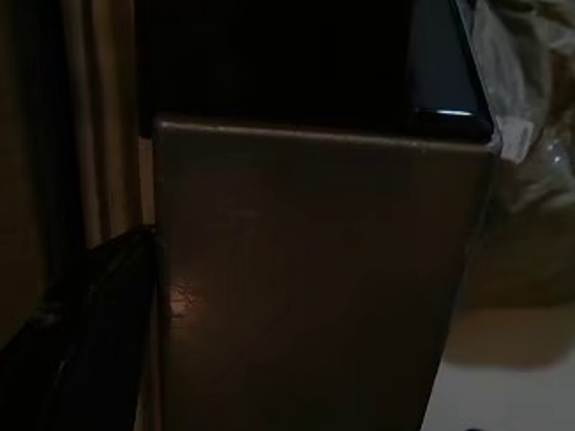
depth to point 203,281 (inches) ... 4.3
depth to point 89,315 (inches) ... 3.2
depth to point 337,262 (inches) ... 4.3
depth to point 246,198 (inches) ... 4.1
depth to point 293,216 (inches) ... 4.1
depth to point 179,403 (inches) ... 4.9
